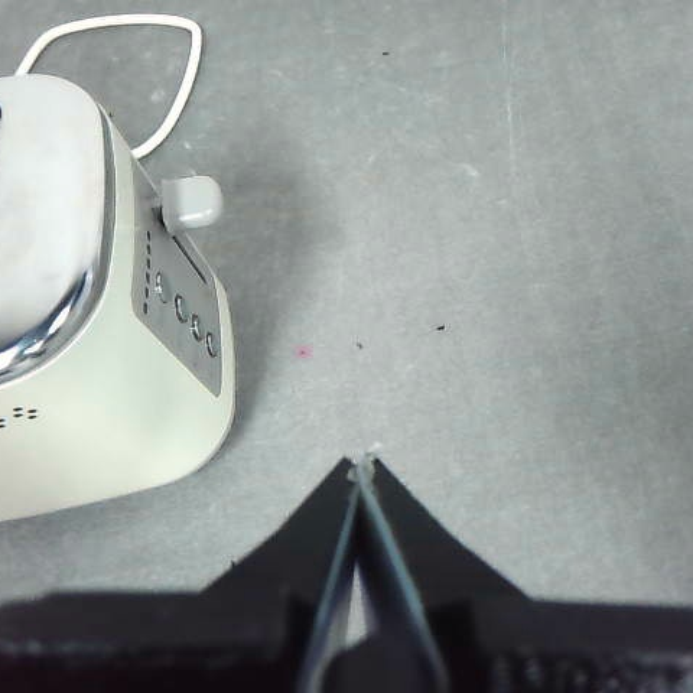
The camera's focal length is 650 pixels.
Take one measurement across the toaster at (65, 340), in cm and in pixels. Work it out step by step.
Physical size ≈ 21.8 cm
Edges: (65, 81), (65, 507)
Size in the image = 507 - 81 = 426 px
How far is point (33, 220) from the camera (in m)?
0.254
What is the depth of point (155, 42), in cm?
55.4
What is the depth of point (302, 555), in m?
0.089
